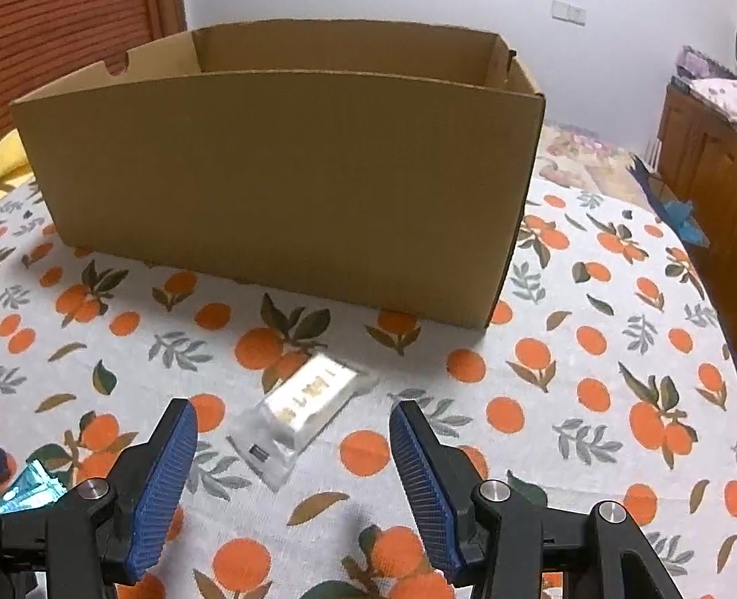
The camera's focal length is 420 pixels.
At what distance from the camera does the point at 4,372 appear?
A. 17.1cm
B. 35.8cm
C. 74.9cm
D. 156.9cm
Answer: A
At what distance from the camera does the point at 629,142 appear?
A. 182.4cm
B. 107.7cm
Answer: A
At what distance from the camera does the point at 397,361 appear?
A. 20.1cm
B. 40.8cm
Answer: A
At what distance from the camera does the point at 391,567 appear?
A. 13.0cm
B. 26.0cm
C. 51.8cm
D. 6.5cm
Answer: A
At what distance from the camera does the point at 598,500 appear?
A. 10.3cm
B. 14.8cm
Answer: B
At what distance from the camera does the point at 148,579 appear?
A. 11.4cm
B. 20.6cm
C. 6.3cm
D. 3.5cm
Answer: A
